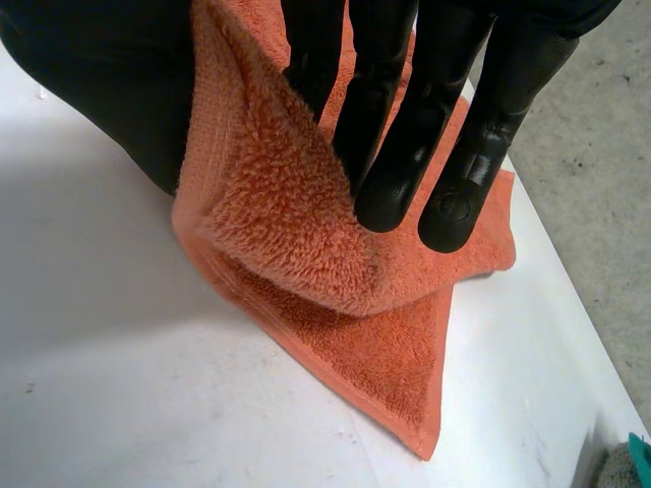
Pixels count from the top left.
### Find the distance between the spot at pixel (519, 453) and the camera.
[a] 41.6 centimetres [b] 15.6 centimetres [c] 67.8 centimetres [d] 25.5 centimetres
[d] 25.5 centimetres

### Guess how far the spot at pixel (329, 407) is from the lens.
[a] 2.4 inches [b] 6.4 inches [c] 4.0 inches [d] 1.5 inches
[b] 6.4 inches

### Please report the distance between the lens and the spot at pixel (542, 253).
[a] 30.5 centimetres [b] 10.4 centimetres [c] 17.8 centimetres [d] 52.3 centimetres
[d] 52.3 centimetres

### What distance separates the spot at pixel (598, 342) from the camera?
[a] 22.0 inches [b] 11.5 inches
[a] 22.0 inches

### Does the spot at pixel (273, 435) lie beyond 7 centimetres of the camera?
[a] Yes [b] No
[a] Yes

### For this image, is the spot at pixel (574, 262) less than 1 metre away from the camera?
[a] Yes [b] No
[a] Yes

